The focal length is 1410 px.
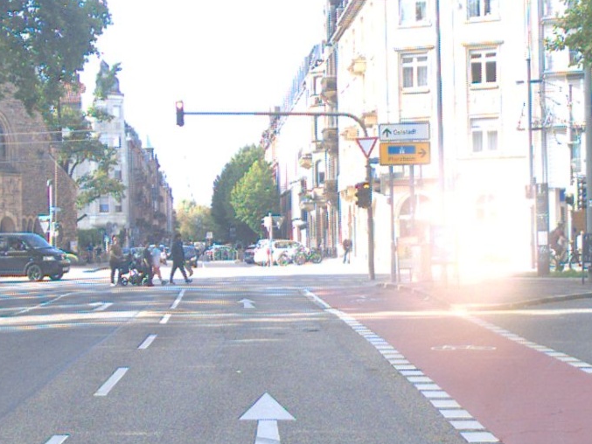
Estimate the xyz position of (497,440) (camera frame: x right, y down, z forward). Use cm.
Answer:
(154, 160, 1077)

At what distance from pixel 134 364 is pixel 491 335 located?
21.2ft

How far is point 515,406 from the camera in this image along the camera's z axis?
42.6 ft

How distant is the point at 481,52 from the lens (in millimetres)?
77623

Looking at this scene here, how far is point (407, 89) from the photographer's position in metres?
79.1

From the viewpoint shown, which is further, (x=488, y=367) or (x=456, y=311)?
(x=456, y=311)

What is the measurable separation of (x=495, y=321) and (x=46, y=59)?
25001mm

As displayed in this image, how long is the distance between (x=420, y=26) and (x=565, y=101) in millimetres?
15613

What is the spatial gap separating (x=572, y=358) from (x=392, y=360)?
2.25 meters

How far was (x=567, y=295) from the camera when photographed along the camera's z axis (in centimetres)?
3183

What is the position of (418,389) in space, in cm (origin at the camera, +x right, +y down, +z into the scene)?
(124, 162, 1433)

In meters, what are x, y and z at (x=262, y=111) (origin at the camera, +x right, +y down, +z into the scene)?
(-1.16, -3.63, 48.87)

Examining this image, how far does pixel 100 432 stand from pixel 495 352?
844cm

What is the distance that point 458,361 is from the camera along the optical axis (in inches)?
681

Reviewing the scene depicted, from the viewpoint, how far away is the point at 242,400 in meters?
13.4

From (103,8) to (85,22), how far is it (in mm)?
2197

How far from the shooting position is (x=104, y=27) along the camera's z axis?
46206mm

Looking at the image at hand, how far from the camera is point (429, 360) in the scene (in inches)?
684

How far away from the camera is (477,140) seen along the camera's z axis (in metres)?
78.1
